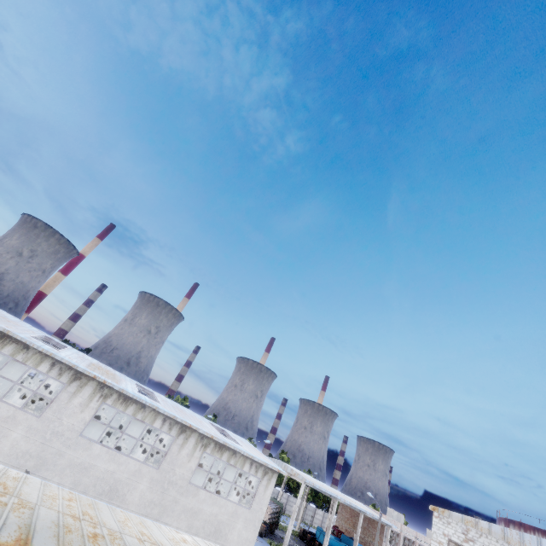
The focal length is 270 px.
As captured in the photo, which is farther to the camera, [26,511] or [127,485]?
[127,485]

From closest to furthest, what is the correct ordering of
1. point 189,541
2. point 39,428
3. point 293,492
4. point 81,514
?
point 81,514, point 189,541, point 39,428, point 293,492

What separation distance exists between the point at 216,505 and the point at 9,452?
13302 millimetres

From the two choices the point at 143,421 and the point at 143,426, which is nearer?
the point at 143,421

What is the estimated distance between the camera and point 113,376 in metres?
21.3

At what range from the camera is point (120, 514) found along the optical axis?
907cm

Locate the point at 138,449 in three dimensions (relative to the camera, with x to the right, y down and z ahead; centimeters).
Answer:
(-1537, 2016, 3123)

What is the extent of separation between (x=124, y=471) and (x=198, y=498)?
5.56 m

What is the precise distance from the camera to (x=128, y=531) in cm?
784

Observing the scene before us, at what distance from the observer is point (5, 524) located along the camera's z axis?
5109 millimetres

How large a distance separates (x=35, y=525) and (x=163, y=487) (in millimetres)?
15880

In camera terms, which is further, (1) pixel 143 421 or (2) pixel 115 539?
(1) pixel 143 421

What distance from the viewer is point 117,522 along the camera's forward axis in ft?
26.7

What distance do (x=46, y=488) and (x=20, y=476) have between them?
872mm

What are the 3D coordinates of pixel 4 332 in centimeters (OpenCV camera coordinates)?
(-1569, 347, 1596)

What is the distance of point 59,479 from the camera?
1581cm

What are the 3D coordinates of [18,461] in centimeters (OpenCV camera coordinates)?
(-1412, 1048, 1514)

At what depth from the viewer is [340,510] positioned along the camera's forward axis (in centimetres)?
5409

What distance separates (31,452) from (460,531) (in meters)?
35.0

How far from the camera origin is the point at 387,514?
179 feet

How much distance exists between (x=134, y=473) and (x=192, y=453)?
3765 mm

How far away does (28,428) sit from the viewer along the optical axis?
618 inches

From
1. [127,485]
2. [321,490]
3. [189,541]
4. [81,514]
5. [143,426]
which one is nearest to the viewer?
[81,514]
